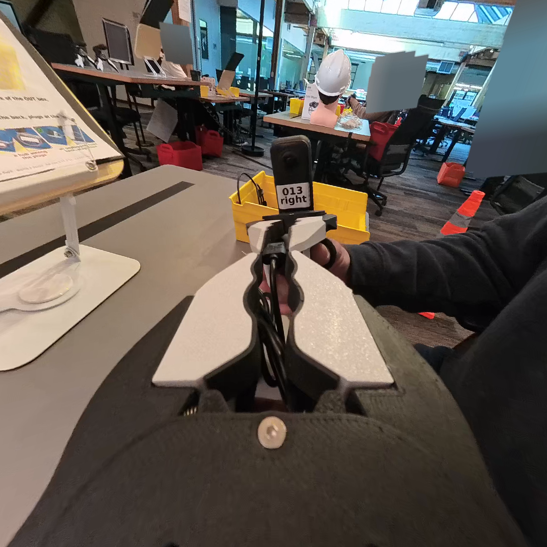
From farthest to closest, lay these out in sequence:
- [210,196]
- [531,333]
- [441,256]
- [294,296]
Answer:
[210,196] > [441,256] > [531,333] > [294,296]

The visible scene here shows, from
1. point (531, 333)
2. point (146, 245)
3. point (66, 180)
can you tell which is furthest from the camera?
point (146, 245)

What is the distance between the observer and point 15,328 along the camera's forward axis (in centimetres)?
30.2

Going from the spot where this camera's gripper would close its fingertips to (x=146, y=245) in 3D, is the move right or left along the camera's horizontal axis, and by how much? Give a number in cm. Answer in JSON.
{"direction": "left", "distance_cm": 26.4}

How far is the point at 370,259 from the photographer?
32.4 centimetres

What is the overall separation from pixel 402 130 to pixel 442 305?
7.498ft

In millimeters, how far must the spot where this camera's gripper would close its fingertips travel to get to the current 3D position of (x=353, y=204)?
524

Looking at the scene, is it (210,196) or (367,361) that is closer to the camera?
(367,361)

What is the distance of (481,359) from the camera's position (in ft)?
0.813

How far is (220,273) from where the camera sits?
0.349ft

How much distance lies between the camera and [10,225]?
0.472 m

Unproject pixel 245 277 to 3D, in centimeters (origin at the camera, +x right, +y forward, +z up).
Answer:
(-1.3, 10.4, -0.2)

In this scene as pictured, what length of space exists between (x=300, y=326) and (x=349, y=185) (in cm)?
309.7

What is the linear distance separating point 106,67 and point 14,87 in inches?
94.71

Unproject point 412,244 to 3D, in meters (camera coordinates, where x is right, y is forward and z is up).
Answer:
(0.207, 0.343, 0.044)

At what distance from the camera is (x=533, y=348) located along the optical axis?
20.9 centimetres

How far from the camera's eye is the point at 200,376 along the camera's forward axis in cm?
6.4

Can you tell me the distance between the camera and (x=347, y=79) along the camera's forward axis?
1.381 metres

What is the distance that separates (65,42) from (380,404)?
324.9 cm

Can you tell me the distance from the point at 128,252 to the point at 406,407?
1.685ft

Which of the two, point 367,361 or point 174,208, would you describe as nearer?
point 367,361

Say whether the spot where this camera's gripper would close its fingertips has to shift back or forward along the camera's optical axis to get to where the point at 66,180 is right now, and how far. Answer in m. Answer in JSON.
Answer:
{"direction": "forward", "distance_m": 0.142}

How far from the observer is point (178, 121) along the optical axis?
2.962m

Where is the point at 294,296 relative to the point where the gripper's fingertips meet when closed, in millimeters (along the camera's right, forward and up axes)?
(9, -44, -20)

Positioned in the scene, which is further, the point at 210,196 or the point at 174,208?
the point at 210,196

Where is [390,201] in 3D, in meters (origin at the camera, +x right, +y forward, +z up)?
(1.460, 2.872, 0.897)

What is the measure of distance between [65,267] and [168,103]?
3.623 metres
